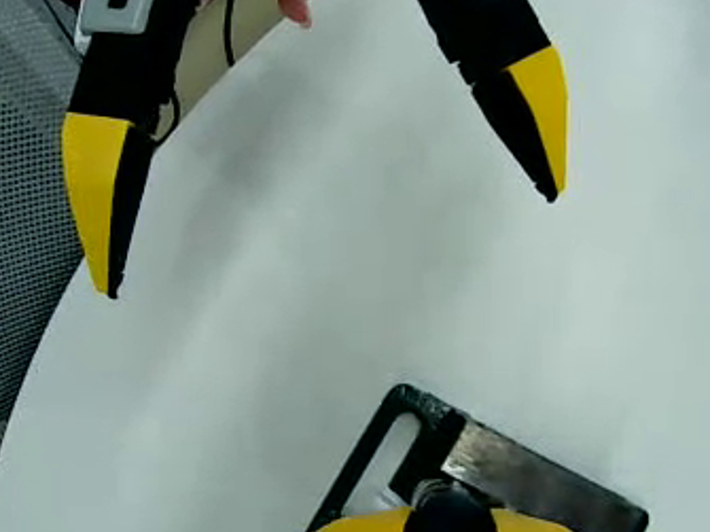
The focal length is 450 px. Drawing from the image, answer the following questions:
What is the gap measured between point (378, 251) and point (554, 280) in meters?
0.084

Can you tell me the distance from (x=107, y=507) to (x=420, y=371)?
177mm

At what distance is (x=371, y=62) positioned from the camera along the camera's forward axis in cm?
24.6

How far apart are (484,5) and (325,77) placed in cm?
15.4

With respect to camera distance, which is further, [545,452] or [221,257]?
[221,257]

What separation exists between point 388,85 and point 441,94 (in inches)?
1.19

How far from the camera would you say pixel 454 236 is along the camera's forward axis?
0.208 meters

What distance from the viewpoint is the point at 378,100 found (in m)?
0.236

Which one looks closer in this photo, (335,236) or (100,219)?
(100,219)

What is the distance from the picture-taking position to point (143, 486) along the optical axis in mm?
184

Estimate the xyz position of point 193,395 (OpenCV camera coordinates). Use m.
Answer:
(-0.077, 0.058, 0.195)

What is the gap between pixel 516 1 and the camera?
10.6 cm

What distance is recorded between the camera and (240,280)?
21.0 cm

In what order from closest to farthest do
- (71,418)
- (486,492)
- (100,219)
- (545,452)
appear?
(100,219) < (486,492) < (545,452) < (71,418)

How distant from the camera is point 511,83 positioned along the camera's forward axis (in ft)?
0.373

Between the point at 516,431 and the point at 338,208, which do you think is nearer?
the point at 516,431

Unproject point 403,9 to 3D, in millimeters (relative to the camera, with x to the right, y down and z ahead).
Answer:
(25, -169, 261)

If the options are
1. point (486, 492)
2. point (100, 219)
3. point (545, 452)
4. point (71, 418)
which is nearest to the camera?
point (100, 219)

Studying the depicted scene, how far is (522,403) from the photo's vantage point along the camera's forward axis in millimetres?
181

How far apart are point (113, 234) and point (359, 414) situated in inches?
4.90

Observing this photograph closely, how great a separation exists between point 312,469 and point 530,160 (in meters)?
0.151

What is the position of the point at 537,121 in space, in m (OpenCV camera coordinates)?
(0.051, -0.043, 0.117)

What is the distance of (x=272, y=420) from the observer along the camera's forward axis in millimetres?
189
